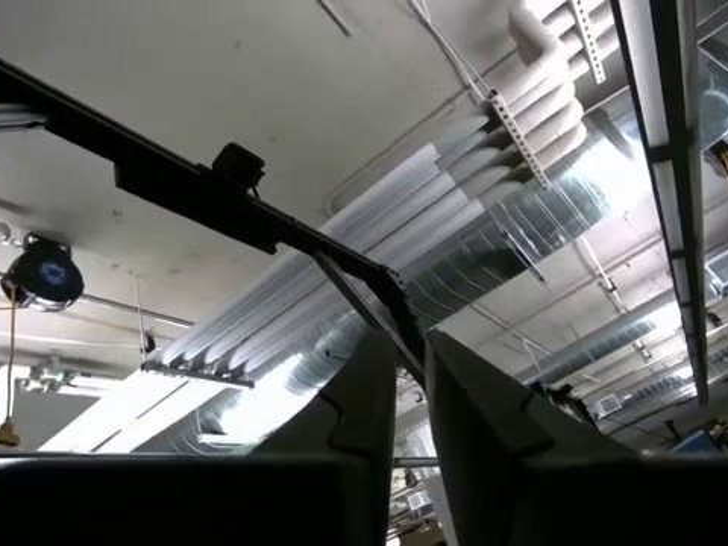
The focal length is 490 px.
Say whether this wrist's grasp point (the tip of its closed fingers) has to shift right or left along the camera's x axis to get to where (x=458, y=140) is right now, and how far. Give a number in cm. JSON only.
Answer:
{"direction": "right", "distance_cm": 37.2}

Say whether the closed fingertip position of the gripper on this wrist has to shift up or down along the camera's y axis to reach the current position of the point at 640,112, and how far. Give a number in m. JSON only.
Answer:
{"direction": "up", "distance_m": 0.578}

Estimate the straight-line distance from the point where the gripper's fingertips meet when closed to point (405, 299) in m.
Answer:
0.860

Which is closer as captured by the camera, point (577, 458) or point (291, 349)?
point (577, 458)

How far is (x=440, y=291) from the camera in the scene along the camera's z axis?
295.9cm

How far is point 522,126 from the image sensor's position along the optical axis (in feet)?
6.426

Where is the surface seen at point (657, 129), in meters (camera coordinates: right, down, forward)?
(1.071, -0.522, 1.766)

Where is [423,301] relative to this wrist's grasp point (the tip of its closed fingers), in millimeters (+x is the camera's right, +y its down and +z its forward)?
(355, 152, 2889)

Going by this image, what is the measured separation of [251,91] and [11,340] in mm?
1956

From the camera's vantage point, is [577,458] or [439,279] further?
[439,279]

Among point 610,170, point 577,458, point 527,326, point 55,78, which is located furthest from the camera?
point 527,326

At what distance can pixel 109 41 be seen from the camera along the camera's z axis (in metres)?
1.720

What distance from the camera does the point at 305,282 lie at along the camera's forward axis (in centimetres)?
249.3

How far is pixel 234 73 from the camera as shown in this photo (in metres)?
1.955

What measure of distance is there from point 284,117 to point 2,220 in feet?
4.419

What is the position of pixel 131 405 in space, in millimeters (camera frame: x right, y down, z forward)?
(-1336, 762, 2827)

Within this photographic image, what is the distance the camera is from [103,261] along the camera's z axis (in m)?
2.589

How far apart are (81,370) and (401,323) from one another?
119.52 inches

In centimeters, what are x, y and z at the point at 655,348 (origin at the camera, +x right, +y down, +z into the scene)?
(348.1, 89.4, 579.8)

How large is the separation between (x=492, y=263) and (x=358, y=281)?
1992 mm

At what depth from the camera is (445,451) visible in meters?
0.092

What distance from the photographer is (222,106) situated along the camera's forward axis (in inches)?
80.67

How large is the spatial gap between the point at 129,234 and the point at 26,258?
461 mm

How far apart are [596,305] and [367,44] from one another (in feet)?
13.788

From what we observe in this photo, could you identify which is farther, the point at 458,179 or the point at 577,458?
the point at 458,179

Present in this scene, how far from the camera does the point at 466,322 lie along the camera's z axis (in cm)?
457.8

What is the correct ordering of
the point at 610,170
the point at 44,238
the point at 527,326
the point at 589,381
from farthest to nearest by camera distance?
1. the point at 589,381
2. the point at 527,326
3. the point at 610,170
4. the point at 44,238
